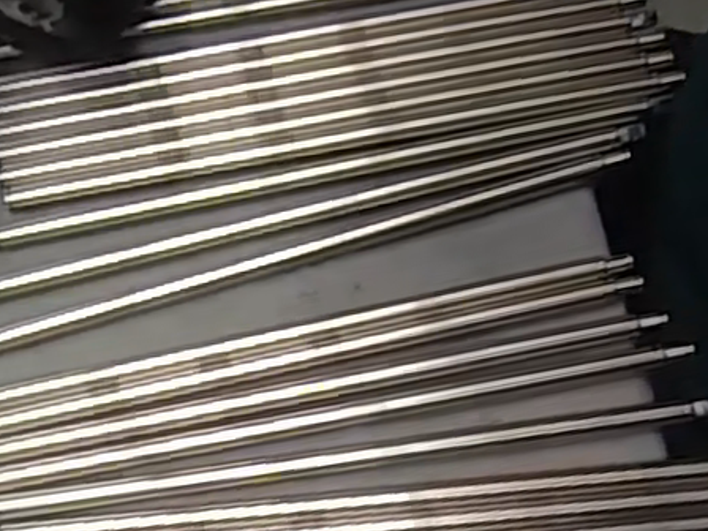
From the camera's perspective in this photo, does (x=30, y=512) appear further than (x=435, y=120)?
No

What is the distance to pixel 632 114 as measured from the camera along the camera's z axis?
341 millimetres

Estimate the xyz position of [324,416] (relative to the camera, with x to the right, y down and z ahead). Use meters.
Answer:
(-0.009, 0.046, 0.313)

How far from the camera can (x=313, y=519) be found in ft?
0.999

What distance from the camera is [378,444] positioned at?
12.28 inches

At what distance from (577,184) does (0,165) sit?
0.189m

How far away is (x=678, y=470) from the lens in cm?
31.1

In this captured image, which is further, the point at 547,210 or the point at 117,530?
the point at 547,210

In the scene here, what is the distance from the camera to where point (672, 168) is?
0.329m

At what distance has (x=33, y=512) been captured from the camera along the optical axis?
302mm

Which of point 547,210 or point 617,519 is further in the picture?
point 547,210

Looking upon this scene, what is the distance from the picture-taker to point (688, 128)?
1.043 feet

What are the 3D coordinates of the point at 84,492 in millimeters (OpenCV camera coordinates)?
(-81, 68, 304)

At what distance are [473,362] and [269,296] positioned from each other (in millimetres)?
67

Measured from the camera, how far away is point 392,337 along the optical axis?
12.56 inches

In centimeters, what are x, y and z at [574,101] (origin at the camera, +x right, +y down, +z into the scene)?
(7.4, -5.5, 34.3)

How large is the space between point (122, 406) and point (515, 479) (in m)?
0.122

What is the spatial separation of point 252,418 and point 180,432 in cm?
2.2

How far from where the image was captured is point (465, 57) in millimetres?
346

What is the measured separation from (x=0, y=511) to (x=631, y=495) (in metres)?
0.189

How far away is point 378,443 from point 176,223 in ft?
0.318
